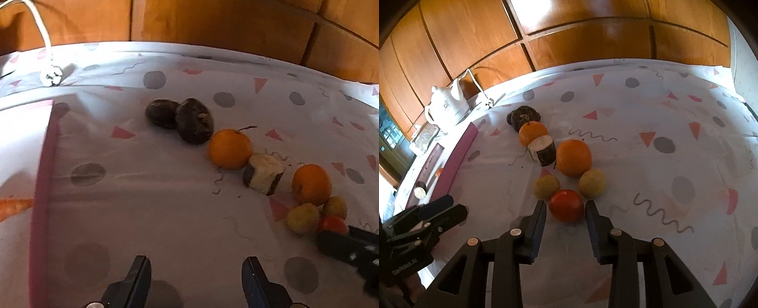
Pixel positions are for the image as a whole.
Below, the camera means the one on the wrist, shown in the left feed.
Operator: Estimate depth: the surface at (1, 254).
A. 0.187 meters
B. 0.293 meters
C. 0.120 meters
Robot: C. 0.120 meters
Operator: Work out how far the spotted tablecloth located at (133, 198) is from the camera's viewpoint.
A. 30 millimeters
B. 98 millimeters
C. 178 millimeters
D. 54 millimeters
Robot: C. 178 millimeters
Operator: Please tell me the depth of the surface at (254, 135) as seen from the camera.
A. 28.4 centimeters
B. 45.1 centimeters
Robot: A. 28.4 centimeters
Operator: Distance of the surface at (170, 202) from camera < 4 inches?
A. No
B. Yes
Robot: A. No
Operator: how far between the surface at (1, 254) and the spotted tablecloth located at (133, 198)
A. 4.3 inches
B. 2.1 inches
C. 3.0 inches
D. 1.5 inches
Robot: A. 4.3 inches
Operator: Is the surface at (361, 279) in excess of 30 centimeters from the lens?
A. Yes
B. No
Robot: B. No
